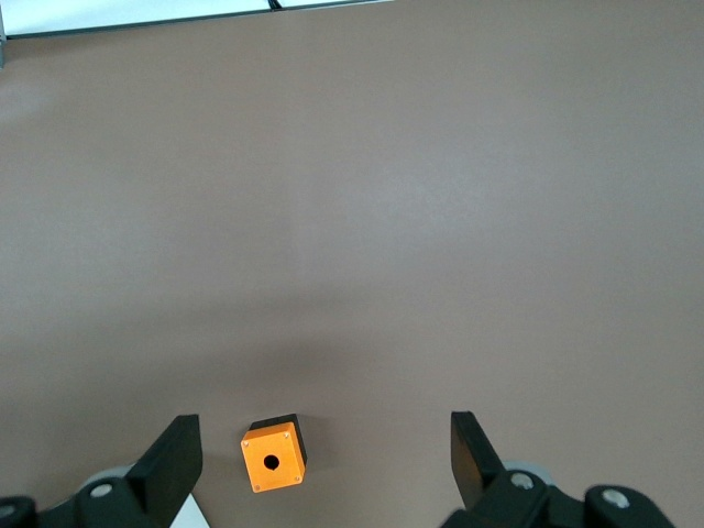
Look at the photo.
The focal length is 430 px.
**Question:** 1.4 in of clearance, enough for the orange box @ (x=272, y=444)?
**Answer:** No.

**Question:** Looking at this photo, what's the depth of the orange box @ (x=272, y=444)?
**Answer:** Around 23.3 in.

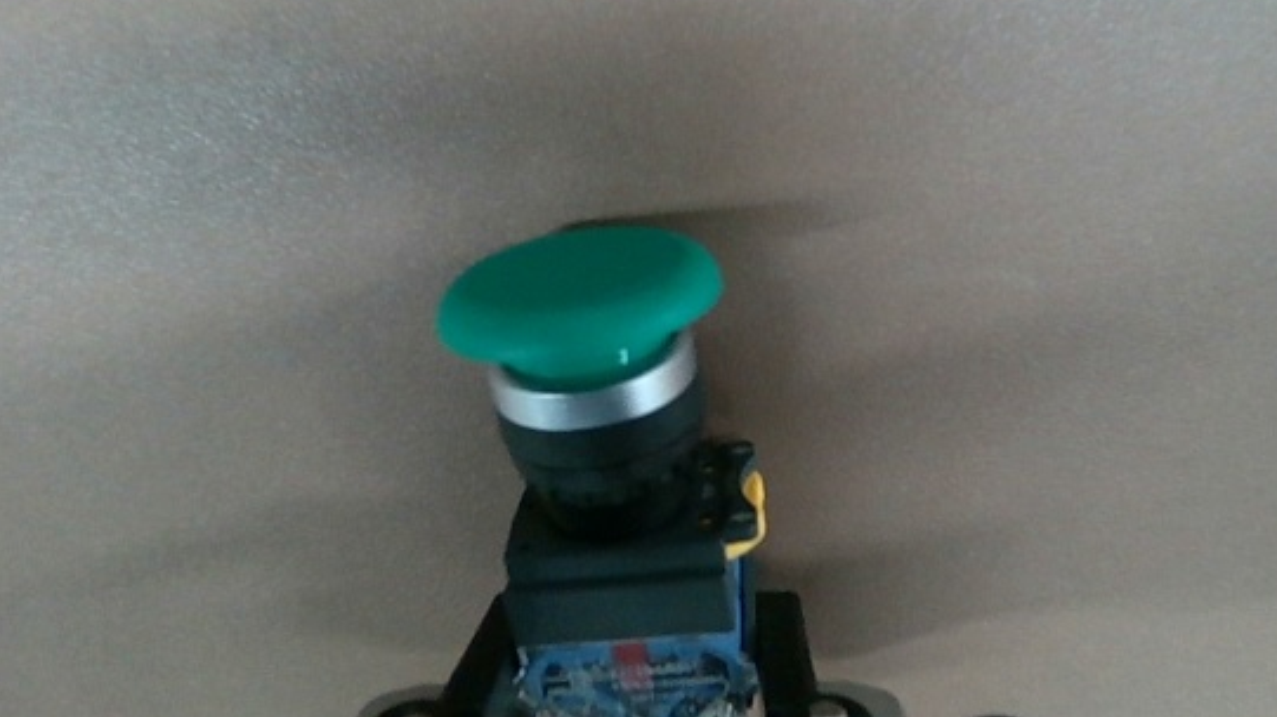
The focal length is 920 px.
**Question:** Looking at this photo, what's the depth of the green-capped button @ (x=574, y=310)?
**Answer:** Around 4.6 in.

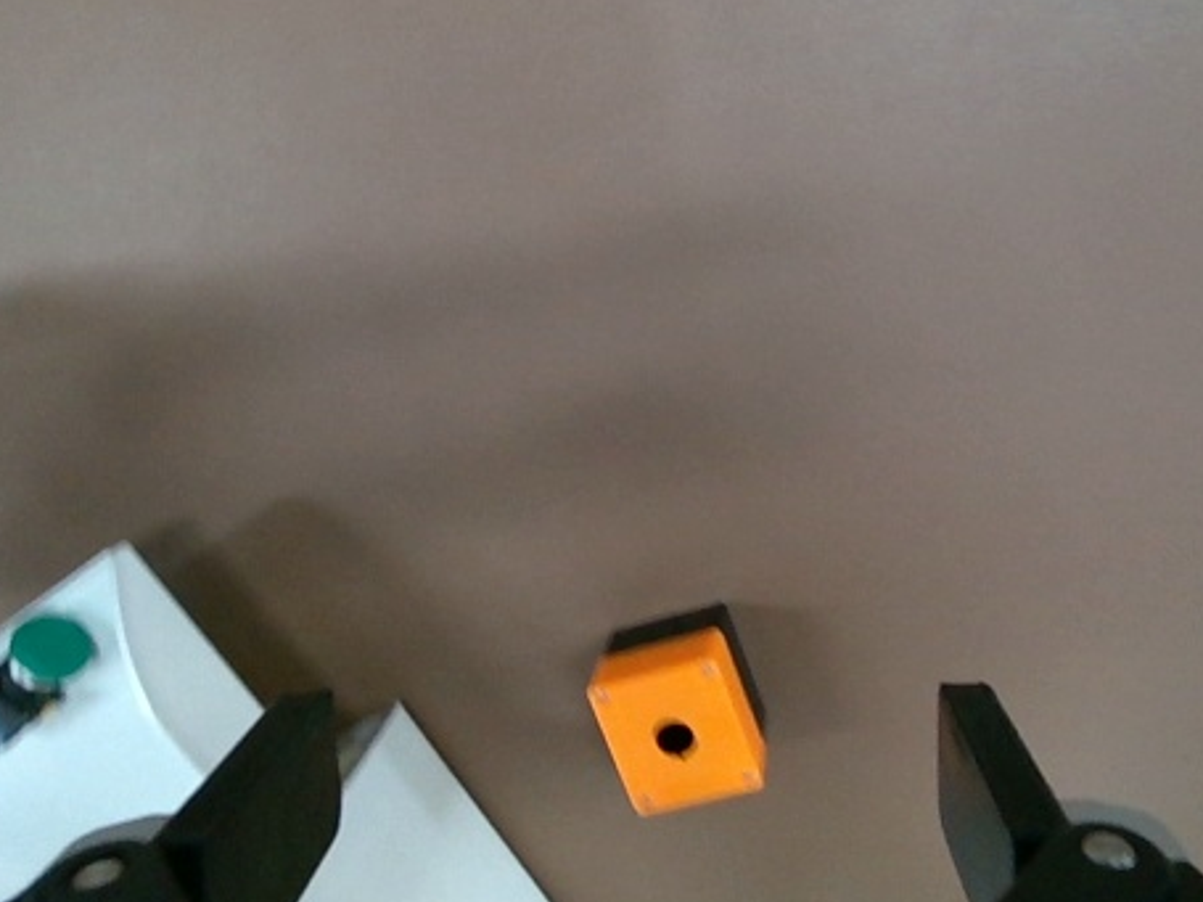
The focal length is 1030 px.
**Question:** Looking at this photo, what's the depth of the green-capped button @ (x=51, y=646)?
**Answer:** Around 21.0 in.

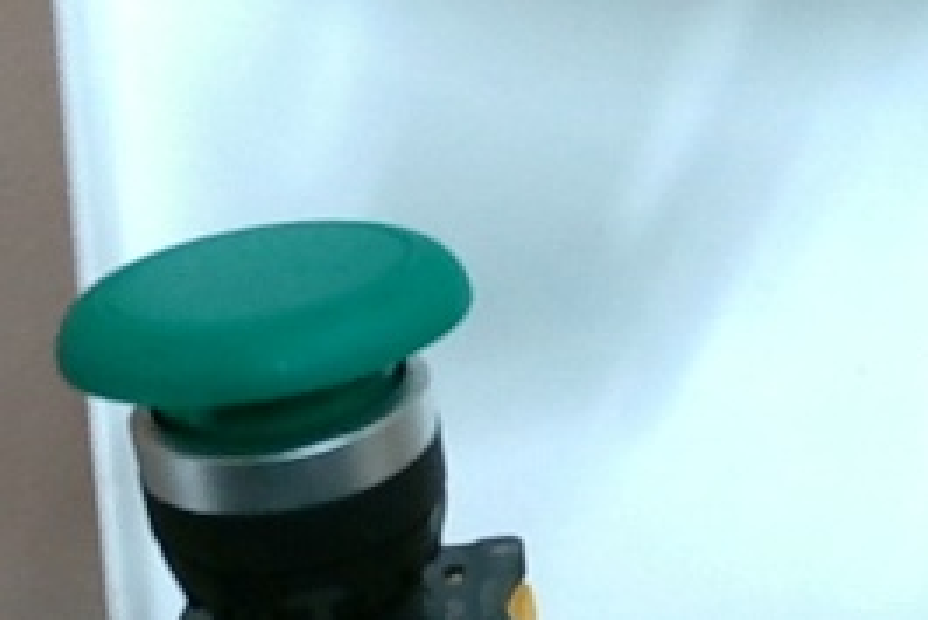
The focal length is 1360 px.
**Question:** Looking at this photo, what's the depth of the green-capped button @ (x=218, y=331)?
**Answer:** Around 4.8 in.

